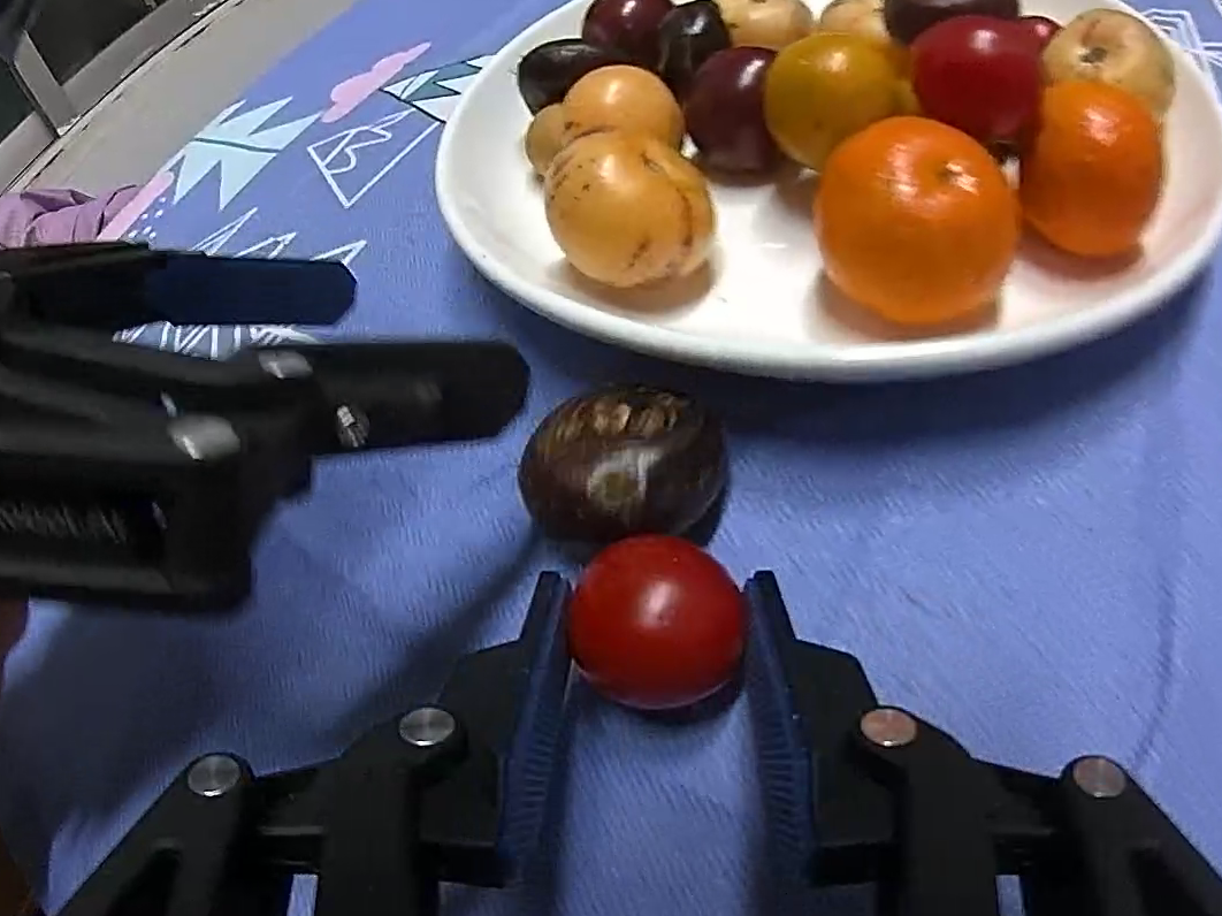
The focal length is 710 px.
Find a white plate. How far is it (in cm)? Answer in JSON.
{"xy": [763, 307], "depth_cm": 17.6}
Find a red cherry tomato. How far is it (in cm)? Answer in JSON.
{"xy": [654, 615], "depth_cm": 10.7}
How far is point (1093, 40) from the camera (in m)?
0.162
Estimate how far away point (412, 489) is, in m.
0.176
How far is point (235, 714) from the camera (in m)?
0.146
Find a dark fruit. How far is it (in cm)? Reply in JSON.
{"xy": [724, 111], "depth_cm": 18.9}
